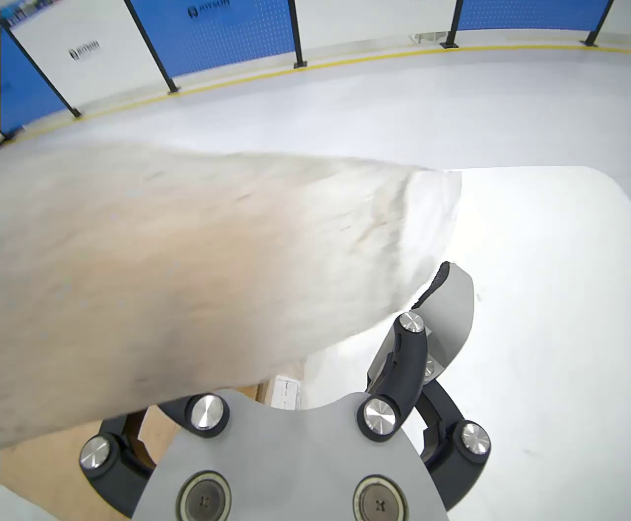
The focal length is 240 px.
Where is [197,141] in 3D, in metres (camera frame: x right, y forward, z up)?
(-0.808, 1.907, 0.913)

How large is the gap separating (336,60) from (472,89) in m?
1.287

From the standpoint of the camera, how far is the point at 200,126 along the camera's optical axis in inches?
79.72

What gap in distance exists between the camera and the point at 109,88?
2.523 metres

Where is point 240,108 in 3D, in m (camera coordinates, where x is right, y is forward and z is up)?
(-0.509, 2.077, 1.294)

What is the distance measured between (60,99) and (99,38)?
0.910 meters

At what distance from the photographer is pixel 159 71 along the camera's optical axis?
94.69 inches

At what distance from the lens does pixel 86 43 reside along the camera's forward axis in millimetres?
2143

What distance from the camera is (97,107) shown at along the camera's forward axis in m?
2.642

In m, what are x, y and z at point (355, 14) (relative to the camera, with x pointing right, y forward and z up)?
(0.521, 1.962, 2.136)

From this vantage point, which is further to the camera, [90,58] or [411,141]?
[90,58]

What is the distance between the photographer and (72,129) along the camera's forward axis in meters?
2.522

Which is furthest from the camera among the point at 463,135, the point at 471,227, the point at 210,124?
the point at 210,124

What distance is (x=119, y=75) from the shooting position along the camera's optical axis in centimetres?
241.9

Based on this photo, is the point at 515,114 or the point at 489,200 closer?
the point at 489,200

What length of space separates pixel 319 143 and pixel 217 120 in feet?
3.303

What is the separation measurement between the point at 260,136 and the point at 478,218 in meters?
1.755

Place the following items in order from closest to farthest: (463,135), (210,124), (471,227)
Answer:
1. (471,227)
2. (463,135)
3. (210,124)

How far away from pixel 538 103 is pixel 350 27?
168.6 centimetres

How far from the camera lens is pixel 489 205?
34.9cm

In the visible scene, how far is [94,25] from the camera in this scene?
202.7 centimetres

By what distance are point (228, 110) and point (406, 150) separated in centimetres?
159.2
